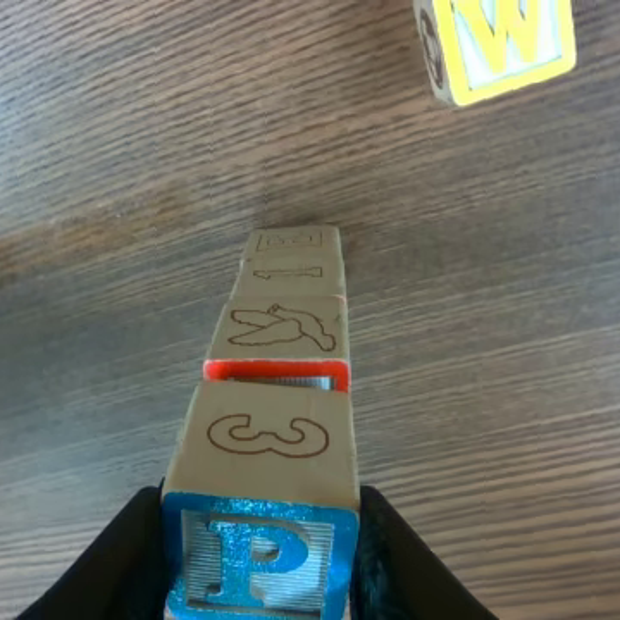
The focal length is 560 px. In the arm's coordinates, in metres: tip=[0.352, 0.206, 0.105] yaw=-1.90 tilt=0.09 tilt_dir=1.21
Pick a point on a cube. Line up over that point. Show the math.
Cube: at (259, 489)
Going straight down, the gripper lands at: (258, 513)
Gap right in the image ≈ 0.001 m
Gap up in the image ≈ 0.012 m
Image right, in the arm's axes = (cos(yaw), sin(yaw)) = (cos(-1.90), sin(-1.90)) = (-0.323, -0.946)
Image up, in the arm's axes = (-sin(yaw), cos(yaw)) = (0.946, -0.323)
Move = gap right × image right + gap up × image up = 0.001 × (-0.323, -0.946) + 0.012 × (0.946, -0.323) = (0.011, -0.005) m
Target = tip + move = (0.352, 0.206) + (0.011, -0.005) = (0.363, 0.201) m
Length of the move = √(0.011² + (-0.005)²) = 0.012 m
Already lined up (within 0.02 m)? 0.012 < 0.02, so yes
